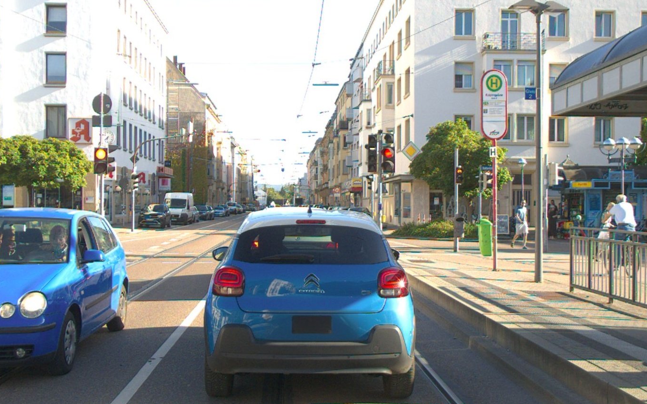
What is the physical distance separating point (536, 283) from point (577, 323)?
15.5 ft

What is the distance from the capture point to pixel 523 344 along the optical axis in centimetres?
737

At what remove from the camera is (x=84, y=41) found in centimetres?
4772

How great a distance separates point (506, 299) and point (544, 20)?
557 centimetres

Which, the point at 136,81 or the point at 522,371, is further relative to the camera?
the point at 136,81

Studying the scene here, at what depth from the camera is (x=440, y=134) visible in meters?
41.1

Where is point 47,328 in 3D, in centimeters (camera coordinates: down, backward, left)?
(105, -664, 241)

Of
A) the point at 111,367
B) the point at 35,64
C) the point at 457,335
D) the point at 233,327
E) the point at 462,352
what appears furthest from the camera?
the point at 35,64

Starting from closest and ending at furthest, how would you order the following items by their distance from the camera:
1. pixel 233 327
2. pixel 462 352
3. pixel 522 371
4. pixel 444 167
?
pixel 233 327 < pixel 522 371 < pixel 462 352 < pixel 444 167

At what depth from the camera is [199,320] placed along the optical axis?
10.0 metres

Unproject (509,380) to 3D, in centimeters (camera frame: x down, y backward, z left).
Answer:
(151, -683, -165)

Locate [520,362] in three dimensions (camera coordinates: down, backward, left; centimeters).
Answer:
(138, -693, -177)

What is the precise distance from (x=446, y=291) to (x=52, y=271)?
5.67m

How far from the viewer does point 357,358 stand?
568 centimetres

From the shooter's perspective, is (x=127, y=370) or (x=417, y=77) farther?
(x=417, y=77)

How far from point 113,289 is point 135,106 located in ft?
177

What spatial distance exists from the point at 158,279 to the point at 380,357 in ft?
36.6

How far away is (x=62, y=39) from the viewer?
156 feet

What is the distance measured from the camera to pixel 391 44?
59533 millimetres

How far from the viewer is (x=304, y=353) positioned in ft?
18.7

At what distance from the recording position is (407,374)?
6.02 m

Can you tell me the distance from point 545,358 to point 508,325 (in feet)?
3.54

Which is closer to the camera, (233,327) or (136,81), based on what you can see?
(233,327)
